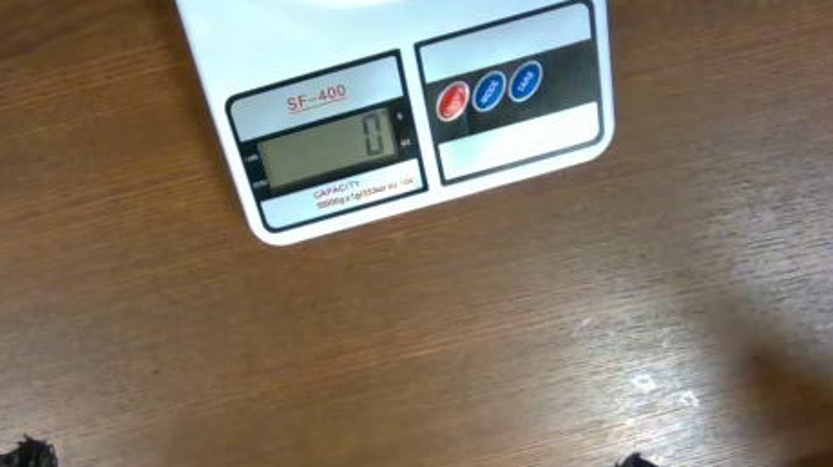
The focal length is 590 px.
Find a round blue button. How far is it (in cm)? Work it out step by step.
Pixel: (529, 75)
Endpoints: (510, 97), (540, 66)
Apparent size = √((540 - 510)² + (97 - 66)²) = 43 px
Physical size ≈ 1.6 cm
Distance = focal length · physical size / apparent size = 590 · 1.6 / 43 = 22.0 cm
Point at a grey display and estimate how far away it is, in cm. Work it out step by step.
Pixel: (339, 143)
Endpoints: (265, 166), (392, 130)
Apparent size = √((392 - 265)² + (166 - 130)²) = 132 px
Physical size ≈ 5.1 cm
Distance = focal length · physical size / apparent size = 590 · 5.1 / 132 = 22.8 cm
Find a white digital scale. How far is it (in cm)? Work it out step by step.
Pixel: (404, 67)
Endpoints: (207, 97), (612, 97)
Apparent size = 612 - 207 = 405 px
Physical size ≈ 15.8 cm
Distance = focal length · physical size / apparent size = 590 · 15.8 / 405 = 23.0 cm
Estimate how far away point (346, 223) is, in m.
0.241
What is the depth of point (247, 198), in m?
0.234
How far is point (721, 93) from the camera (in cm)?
25.0
